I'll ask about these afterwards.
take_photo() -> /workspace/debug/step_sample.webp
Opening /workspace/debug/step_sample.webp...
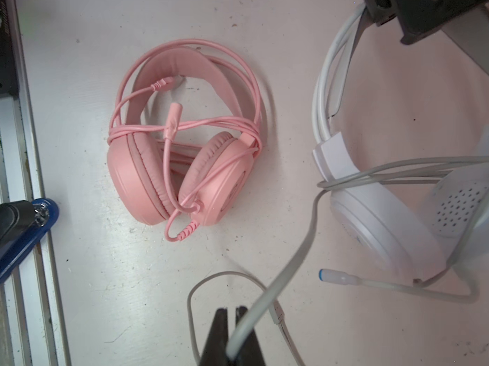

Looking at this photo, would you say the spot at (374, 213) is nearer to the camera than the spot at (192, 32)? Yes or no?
Yes

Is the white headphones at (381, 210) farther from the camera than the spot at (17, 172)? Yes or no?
No

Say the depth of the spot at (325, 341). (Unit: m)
About 0.320 m from the camera.

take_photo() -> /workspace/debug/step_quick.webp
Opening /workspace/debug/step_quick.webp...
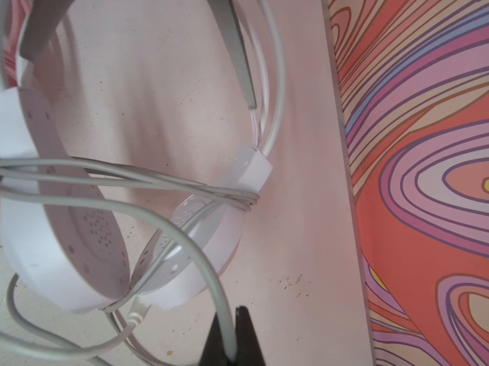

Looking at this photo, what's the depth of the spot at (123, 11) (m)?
Maybe 0.255 m.

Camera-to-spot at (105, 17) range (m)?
The camera is 0.246 m from the spot at (105, 17).

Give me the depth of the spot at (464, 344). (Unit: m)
Somewhere near 0.410 m.

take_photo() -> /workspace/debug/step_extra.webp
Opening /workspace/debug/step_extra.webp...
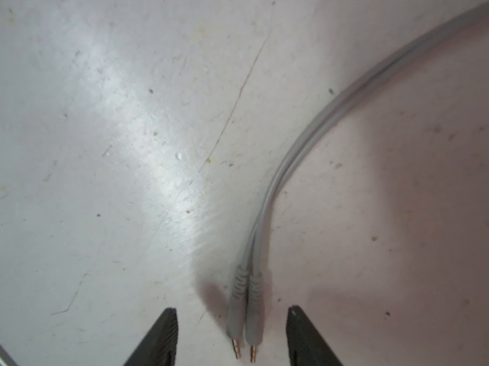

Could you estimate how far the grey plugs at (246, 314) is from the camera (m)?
About 0.112 m.

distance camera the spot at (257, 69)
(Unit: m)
Looks like 0.087 m.

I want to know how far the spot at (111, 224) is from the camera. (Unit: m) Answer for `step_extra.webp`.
0.104 m, roughly.

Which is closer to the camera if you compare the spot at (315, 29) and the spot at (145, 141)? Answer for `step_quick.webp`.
The spot at (145, 141) is nearer the lens.

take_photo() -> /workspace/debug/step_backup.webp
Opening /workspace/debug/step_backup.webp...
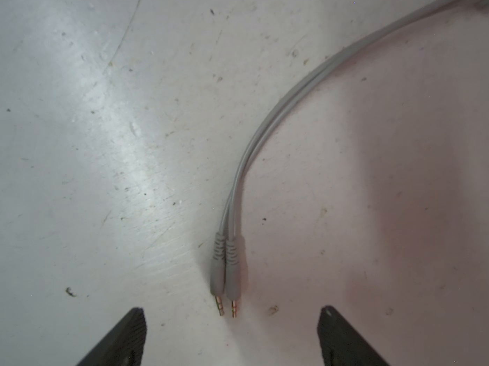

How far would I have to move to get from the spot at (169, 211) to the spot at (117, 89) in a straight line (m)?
Best guess: 0.062 m.

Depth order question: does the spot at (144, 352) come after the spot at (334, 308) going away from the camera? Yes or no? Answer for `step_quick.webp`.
No

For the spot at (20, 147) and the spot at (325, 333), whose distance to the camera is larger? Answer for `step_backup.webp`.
It's the spot at (20, 147).

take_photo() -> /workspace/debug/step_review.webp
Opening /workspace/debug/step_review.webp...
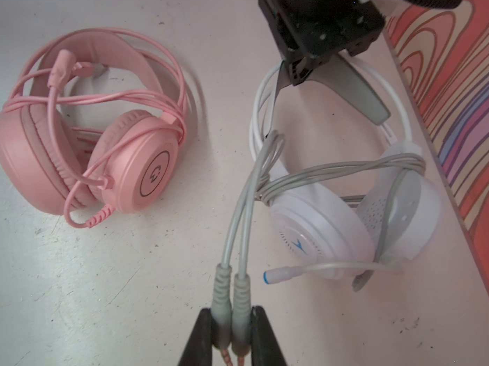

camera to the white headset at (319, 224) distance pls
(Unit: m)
About 0.180 m.

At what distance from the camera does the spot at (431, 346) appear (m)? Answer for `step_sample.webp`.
I'd say 0.337 m.

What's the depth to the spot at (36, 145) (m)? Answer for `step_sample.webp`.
The depth is 0.299 m.

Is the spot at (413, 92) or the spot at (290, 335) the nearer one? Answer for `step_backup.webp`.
It looks like the spot at (413, 92) is nearer.

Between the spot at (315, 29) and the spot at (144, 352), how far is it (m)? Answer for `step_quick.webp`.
That's roughly 0.512 m.

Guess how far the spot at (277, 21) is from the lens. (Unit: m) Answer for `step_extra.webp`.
The camera is 0.083 m from the spot at (277, 21).

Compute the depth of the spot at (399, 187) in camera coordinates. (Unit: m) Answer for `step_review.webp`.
Its depth is about 0.217 m.

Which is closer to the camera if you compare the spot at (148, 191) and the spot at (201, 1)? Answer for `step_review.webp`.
The spot at (148, 191) is nearer the lens.

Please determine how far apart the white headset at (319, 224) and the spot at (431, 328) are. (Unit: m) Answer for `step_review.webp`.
The distance is about 0.334 m.

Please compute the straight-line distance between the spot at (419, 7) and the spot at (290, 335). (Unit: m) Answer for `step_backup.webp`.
Approximately 0.173 m.

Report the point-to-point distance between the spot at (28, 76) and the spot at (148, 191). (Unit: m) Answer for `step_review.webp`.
0.164 m

